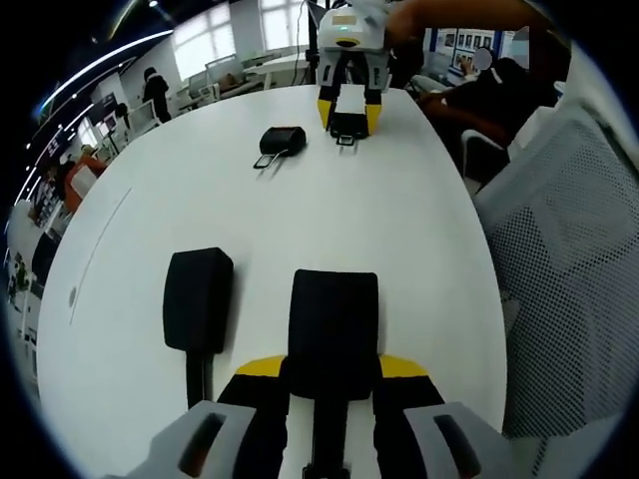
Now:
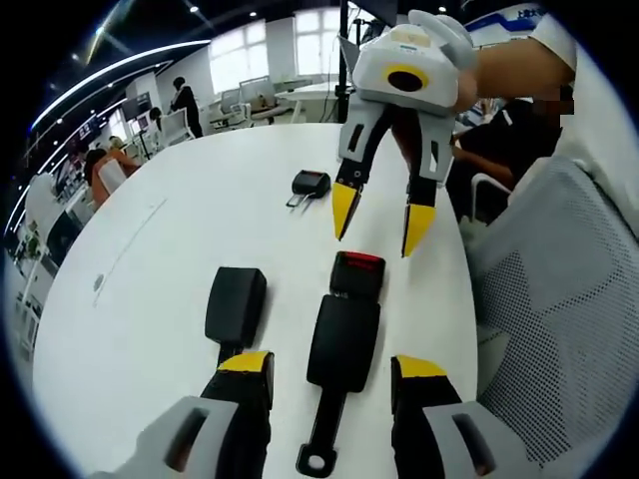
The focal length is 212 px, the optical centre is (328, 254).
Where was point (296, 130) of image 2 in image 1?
[265, 95]
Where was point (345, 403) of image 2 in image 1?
[349, 414]
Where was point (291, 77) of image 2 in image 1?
[259, 53]
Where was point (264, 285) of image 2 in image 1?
[229, 268]
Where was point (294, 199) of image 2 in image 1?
[262, 159]
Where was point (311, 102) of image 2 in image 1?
[280, 73]
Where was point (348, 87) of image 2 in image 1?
[319, 50]
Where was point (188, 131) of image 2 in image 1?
[157, 121]
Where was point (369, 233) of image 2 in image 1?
[357, 188]
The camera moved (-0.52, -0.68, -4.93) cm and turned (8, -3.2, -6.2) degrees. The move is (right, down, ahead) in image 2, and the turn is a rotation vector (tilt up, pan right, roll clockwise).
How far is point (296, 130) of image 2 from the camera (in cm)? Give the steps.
Match in image 1: (265, 95)
Lens distortion: too large to triangulate
Depth by eye ≈ 53.5 cm
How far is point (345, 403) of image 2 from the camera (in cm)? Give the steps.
Match in image 1: (349, 414)
Lens distortion: too large to triangulate
Depth by eye ≈ 13.6 cm
